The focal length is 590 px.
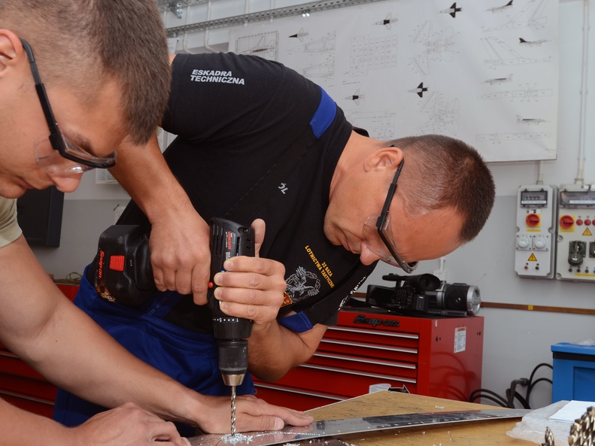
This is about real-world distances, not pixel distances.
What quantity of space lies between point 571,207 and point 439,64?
3.63 feet

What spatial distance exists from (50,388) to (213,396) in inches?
100

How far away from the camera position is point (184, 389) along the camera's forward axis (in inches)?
50.0

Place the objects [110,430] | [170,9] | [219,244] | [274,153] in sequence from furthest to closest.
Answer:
[170,9]
[274,153]
[219,244]
[110,430]

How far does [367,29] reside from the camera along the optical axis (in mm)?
3771

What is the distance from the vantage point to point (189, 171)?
1.44 meters

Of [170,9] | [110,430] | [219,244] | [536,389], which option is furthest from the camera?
[170,9]

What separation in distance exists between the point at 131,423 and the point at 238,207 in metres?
0.58

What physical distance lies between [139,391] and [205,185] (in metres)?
0.50

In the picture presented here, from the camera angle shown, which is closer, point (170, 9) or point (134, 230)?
point (134, 230)

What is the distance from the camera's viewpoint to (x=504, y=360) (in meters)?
3.30

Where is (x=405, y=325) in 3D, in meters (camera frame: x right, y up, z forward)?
(0.48, -0.45, 2.62)

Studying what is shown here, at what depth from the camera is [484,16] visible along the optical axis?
11.2 feet

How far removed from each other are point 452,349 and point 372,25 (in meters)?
2.11

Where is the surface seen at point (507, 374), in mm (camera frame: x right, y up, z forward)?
(1157, -835, 3283)

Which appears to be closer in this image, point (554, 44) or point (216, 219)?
point (216, 219)

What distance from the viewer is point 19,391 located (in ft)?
11.8

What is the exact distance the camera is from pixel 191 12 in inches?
184

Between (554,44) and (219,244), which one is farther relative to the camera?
(554,44)

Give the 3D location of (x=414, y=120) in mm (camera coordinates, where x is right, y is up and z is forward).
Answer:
(702, 613, 3548)

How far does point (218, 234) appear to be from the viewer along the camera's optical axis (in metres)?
1.20

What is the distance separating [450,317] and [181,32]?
10.3 feet

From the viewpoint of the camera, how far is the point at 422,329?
2.57m
